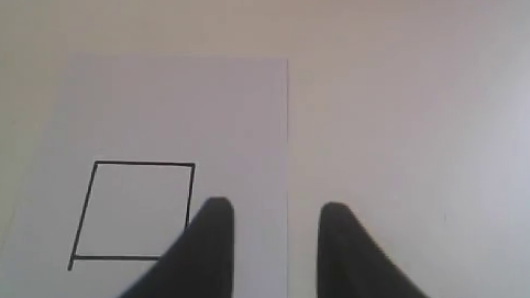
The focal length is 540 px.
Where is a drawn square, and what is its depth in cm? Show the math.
Pixel: (136, 209)
Opposite edges: (130, 260), (134, 161)
Span in pixels = √((134 - 130)² + (260 - 161)²) = 99 px
Actual span ≈ 8.7 cm
Distance = focal length · actual span / span in pixels = 540 · 8.7 / 99 = 47.5 cm
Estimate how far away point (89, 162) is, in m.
0.473
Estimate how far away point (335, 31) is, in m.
0.576
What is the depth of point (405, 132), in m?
0.498
